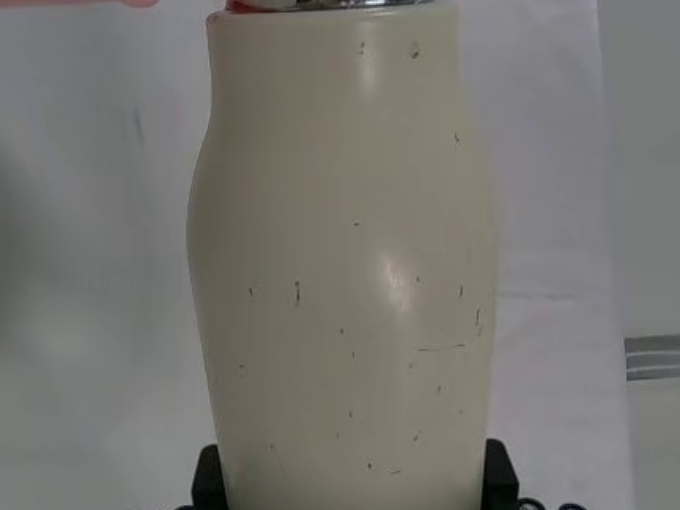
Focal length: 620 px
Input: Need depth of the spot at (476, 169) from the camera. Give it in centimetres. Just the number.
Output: 12.2
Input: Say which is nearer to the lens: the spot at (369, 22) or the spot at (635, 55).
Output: spot at (369, 22)
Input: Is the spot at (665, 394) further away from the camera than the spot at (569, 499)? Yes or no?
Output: yes
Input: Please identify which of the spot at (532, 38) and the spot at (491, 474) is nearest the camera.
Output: spot at (491, 474)
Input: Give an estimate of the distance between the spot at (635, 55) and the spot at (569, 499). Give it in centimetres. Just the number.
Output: 46.7
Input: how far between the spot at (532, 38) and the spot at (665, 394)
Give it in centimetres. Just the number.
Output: 45.6
